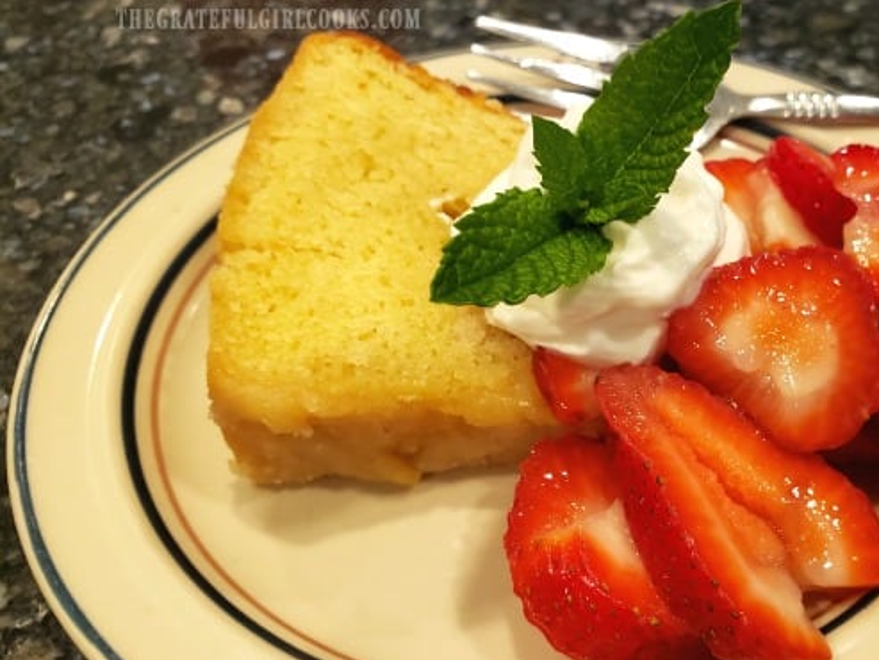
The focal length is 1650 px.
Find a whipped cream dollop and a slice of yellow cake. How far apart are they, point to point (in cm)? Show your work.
Whipped cream dollop: pixel (630, 268), depth ~ 26.3 cm
Slice of yellow cake: pixel (361, 280), depth ~ 28.6 cm
Difference in the image plane ~ 4.6 cm
Depth difference = 28.6 - 26.3 = 2.3 cm
Straight-line distance = sqrt(difference in the image plane**2 + depth difference**2) = sqrt(4.6**2 + 2.3**2) = 5.1 cm
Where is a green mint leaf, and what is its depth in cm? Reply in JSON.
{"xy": [516, 252], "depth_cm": 25.9}
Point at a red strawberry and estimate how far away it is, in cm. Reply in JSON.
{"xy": [703, 530], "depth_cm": 24.2}
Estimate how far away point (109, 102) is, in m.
0.385
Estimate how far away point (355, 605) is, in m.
0.270
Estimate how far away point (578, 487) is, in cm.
25.7
